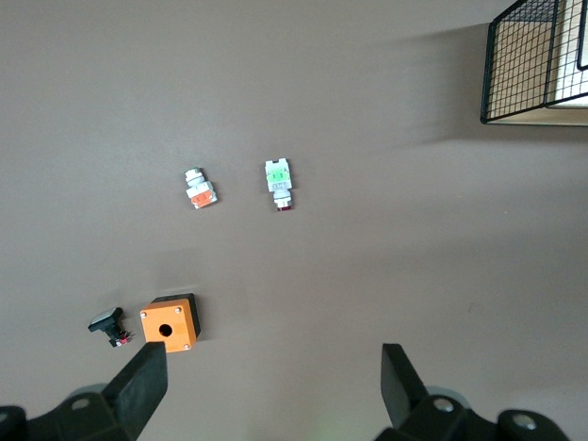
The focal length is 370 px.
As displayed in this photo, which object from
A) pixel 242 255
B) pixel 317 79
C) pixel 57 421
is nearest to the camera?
pixel 57 421

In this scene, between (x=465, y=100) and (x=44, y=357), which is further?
(x=44, y=357)

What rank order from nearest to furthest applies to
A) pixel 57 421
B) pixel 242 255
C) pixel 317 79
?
pixel 57 421
pixel 317 79
pixel 242 255

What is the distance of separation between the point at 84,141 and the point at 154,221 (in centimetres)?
17.5

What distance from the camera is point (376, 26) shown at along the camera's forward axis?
586 millimetres

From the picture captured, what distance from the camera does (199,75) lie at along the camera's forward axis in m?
0.597

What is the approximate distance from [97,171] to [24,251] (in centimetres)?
19.8

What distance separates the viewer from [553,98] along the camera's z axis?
1.453 feet

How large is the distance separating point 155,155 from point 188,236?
14.7cm

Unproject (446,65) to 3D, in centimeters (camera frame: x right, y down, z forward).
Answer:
(24.8, -25.2, 59.3)

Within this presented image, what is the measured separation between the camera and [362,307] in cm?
64.7

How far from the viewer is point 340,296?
645 mm

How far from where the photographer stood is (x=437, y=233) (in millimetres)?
629

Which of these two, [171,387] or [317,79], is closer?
[317,79]

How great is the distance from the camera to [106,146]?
0.614m

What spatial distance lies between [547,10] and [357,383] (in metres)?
0.649

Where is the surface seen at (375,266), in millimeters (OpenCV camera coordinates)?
(143, 80, 637)

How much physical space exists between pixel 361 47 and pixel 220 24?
22.8 centimetres

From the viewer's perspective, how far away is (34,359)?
26.21 inches

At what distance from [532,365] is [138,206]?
0.764m

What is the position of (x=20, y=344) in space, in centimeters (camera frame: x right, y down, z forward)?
(-50.0, 22.6, 66.2)

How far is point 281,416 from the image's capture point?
0.678 metres

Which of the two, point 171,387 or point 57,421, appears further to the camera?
point 171,387
